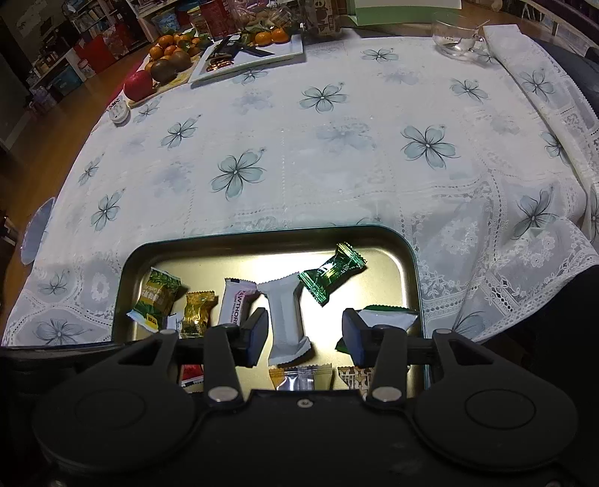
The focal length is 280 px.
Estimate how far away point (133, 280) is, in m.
0.29
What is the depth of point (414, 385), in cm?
18.7
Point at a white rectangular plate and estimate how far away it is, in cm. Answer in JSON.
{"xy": [290, 50], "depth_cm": 48.7}
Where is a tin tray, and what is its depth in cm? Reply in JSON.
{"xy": [254, 256], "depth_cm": 28.7}
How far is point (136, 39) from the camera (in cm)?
176.1
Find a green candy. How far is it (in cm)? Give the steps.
Pixel: (321, 281)
Endpoints: (309, 291), (354, 250)
Size in pixels = sqrt((354 - 309)^2 + (291 - 250)^2) = 61 px
Physical size: about 5.8 cm
Distance from the camera = focal length * physical size / size in pixels = 280 * 5.8 / 61 = 26.6 cm
